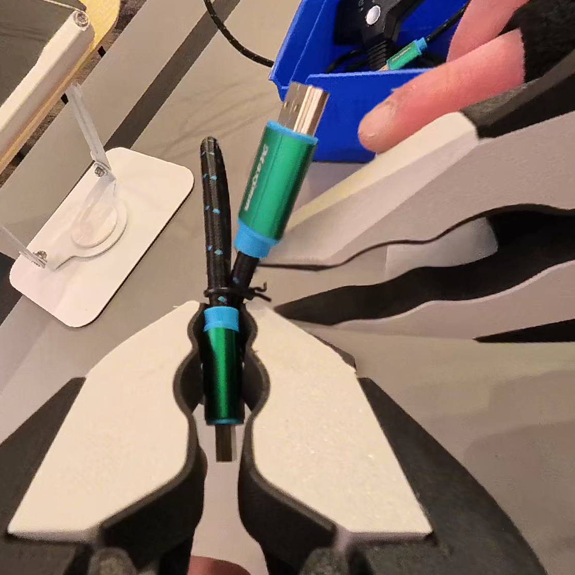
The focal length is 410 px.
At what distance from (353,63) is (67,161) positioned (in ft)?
1.265

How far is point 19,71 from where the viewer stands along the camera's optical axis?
327 millimetres

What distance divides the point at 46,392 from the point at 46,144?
1.302ft

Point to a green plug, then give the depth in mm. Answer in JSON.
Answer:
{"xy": [220, 371], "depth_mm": 109}

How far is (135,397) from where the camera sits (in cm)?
8.1

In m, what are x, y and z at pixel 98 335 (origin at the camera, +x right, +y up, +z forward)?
(-0.199, -0.051, 0.403)

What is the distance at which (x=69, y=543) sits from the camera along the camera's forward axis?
0.053 m

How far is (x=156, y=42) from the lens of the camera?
647 mm

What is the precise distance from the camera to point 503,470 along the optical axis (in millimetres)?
284

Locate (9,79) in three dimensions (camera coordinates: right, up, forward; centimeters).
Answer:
(-22.5, 16.5, 32.2)

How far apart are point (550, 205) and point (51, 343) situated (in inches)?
17.49

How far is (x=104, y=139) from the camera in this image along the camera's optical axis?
56.3 centimetres

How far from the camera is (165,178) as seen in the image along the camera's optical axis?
49.1 centimetres

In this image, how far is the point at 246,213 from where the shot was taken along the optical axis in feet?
0.362
